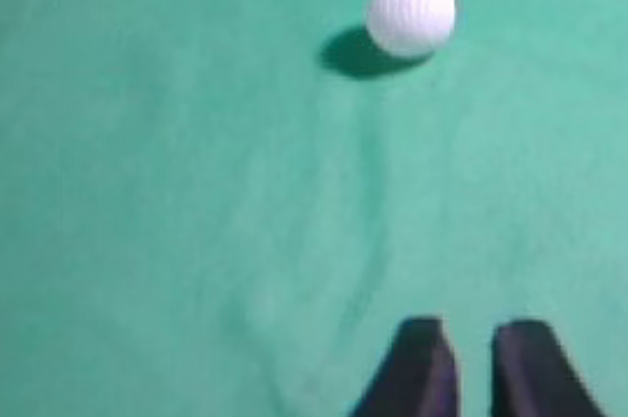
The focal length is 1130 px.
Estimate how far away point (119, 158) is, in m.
0.488
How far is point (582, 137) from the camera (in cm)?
46.0
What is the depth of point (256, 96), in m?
0.508
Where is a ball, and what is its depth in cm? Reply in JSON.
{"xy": [413, 10], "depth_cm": 48.9}
